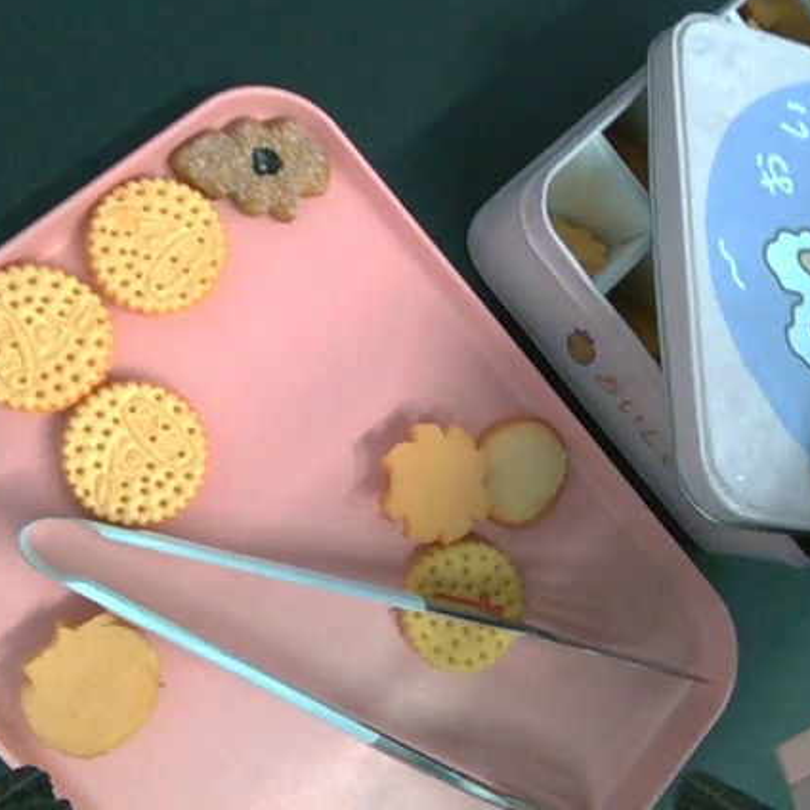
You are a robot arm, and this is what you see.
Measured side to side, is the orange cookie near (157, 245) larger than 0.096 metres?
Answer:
no
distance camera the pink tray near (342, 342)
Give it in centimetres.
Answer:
30.8 centimetres or so.
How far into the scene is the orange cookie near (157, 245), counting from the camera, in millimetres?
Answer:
Somewhere near 281 millimetres.
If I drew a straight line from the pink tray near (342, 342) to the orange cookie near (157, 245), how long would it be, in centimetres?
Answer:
About 7.5 centimetres apart.
